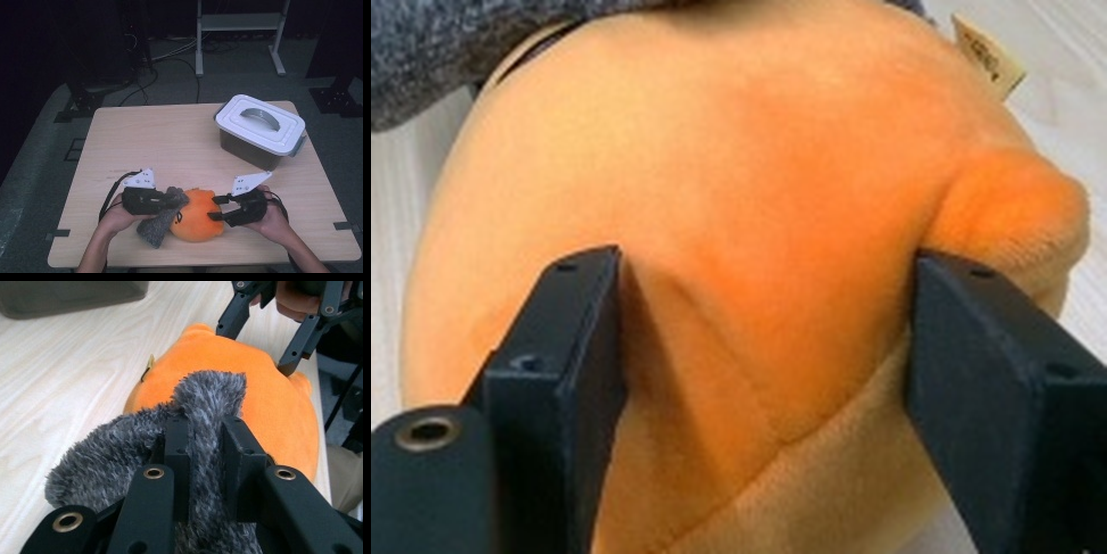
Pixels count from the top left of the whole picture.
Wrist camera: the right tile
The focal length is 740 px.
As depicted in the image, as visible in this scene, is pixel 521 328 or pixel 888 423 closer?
pixel 521 328

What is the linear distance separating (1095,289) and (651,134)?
5.52 inches

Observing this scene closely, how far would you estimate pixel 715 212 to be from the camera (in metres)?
0.11

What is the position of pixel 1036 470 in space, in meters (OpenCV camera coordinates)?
(0.028, 0.018, 0.071)

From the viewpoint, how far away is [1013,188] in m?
0.10

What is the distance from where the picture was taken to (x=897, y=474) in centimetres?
10.2

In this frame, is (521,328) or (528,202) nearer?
(521,328)

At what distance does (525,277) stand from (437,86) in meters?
0.10

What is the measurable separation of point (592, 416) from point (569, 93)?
0.07 metres

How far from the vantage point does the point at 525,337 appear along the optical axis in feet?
0.24

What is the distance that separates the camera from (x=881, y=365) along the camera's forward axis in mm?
99

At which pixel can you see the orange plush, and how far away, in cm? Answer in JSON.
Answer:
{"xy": [739, 164], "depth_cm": 11.5}

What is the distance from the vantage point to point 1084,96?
245mm

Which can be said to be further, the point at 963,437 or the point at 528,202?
the point at 528,202

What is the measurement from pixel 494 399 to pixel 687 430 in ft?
0.11

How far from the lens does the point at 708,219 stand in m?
0.11

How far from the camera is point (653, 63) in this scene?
0.415ft

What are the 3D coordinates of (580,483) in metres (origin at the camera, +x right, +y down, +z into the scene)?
(-0.016, 0.021, 0.073)
